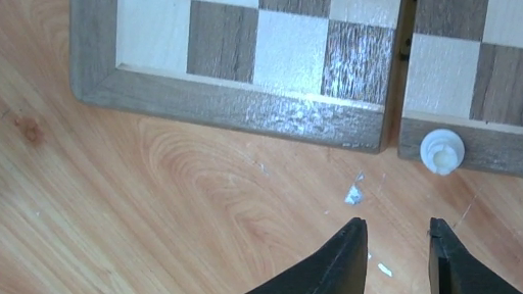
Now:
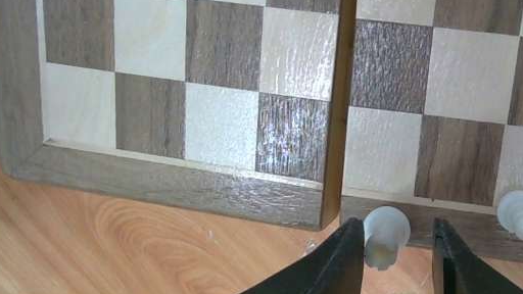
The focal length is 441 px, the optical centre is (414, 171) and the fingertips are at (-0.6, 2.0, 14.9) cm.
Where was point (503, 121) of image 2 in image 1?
out of view
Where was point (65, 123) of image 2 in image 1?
[139, 48]
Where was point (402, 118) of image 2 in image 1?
[462, 46]
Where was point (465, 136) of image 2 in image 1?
[519, 63]
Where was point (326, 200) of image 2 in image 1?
[386, 122]
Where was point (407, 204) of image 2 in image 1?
[462, 127]
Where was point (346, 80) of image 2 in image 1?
[411, 11]
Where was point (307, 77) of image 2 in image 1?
[375, 6]
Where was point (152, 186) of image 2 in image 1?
[219, 110]
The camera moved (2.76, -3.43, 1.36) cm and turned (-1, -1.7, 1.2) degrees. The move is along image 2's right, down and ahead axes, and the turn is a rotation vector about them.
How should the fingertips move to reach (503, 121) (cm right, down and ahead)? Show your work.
Same point in image 1: out of view, so can't triangulate
Depth ≈ 15.7 cm
Right of the camera = (x - centre x) · depth / focal length = (503 - 414) · 15.7 / 441 = 3.2 cm
Down from the camera = (y - centre y) · depth / focal length = (121 - 171) · 15.7 / 441 = -1.8 cm
Offset = (right, down, depth) - fingertips = (3.2, -1.8, 15.7) - (-0.6, 2.0, 14.9) = (3.8, -3.8, 0.8) cm
Between the fingers? no
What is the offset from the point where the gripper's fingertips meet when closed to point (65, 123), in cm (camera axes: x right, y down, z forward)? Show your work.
Same point in image 1: (139, 48)
Lens distortion: small
Without the rotation = (139, 48) rotated by (1, 1.7, -1.2) degrees = (153, 48)
Disparity in x = 153 - 65 = 88 px
Pixels from centre = 153 - 414 = -261 px
Depth = (focal length · move right - pixels from centre · move ahead) / disparity = (441 · 2.76 - (-261) · 1.36) / 88 = (1217.16 - (-354.96)) / 88 = 1572.12 / 88 = 17.9 cm
Right of the camera ≈ -14.3 cm
Down from the camera ≈ -2.0 cm
Offset = (right, down, depth) - fingertips = (-14.3, -2.0, 17.9) - (-0.6, 2.0, 14.9) = (-13.7, -4.0, 3.0) cm
Between the fingers? no
